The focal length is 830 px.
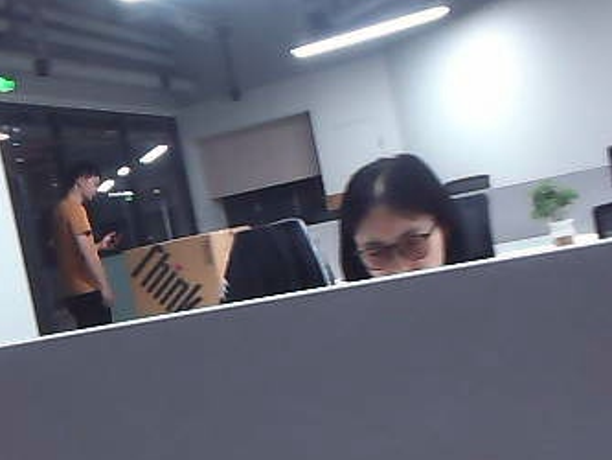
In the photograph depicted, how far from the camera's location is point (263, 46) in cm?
642.9

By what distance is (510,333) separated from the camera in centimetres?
69.7

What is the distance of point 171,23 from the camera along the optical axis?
21.171 ft

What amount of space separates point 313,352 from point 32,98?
516.5 centimetres

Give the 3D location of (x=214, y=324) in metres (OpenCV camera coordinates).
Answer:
(-0.087, 0.090, 0.793)

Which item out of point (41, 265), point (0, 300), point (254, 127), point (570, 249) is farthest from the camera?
point (254, 127)

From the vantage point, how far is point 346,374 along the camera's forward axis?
749 mm

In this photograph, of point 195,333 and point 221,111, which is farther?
point 221,111

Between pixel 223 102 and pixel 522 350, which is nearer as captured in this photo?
pixel 522 350

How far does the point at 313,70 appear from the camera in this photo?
6269 millimetres

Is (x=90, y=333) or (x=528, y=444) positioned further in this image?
(x=90, y=333)

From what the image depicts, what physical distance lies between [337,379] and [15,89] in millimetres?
5162

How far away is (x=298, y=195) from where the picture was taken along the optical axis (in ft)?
20.442

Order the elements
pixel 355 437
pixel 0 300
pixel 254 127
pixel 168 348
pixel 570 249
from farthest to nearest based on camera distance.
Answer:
pixel 254 127
pixel 0 300
pixel 168 348
pixel 355 437
pixel 570 249

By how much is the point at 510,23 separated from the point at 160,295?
3.306 m

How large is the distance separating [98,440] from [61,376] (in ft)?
0.249

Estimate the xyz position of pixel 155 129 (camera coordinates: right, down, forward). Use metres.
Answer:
(-1.109, -0.737, 6.144)

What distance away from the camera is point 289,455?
0.774 metres

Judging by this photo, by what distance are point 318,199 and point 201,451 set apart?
17.751 feet

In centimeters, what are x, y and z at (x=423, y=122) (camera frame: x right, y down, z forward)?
(84.1, -76.9, 597.5)

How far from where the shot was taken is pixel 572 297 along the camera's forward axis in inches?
26.79

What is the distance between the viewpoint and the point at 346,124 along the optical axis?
617.9 cm

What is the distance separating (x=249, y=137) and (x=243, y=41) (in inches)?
29.89
